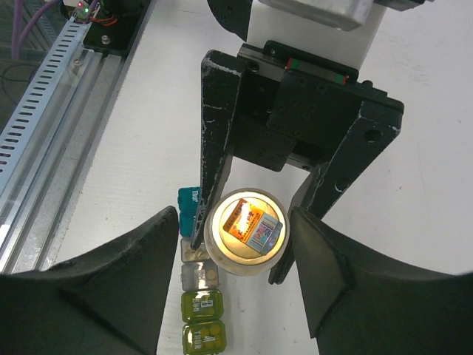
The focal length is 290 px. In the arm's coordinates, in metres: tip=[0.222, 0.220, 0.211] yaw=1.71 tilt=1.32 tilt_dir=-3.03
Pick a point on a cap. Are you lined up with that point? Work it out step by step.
Cap: pixel (247, 225)
Going straight down, the gripper lands at: (234, 213)
Offset right in the picture ~ 0.006 m
Offset up in the picture ~ -0.008 m
Picture right, in the arm's axes = (cos(yaw), sin(yaw)) = (cos(1.71), sin(1.71)) = (-0.139, 0.990)
Picture up, in the arm's axes = (-sin(yaw), cos(yaw)) = (-0.990, -0.139)
Move = offset right * picture right + offset up * picture up = 0.006 * (-0.139, 0.990) + (-0.008) * (-0.990, -0.139) = (0.007, 0.007) m
New position = tip + move = (0.222, 0.220) + (0.007, 0.007) = (0.229, 0.227) m
Distance to move = sqrt(0.007**2 + 0.007**2) = 0.010 m
Lined up (within 0.02 m)? 0.010 < 0.02, so yes
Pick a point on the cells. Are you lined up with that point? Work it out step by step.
Cells: pixel (200, 277)
Going straight down, the gripper lands at: (234, 213)
Offset right in the picture ~ -0.021 m
Offset up in the picture ~ -0.013 m
Picture right, in the arm's axes = (cos(yaw), sin(yaw)) = (cos(1.71), sin(1.71)) = (-0.139, 0.990)
Picture up, in the arm's axes = (-sin(yaw), cos(yaw)) = (-0.990, -0.139)
Move = offset right * picture right + offset up * picture up = -0.021 * (-0.139, 0.990) + (-0.013) * (-0.990, -0.139) = (0.016, -0.019) m
New position = tip + move = (0.222, 0.220) + (0.016, -0.019) = (0.238, 0.201) m
Distance to move = sqrt(0.016**2 + (-0.019)**2) = 0.025 m
Lined up (within 0.02 m)? 0.025 >= 0.02, so no
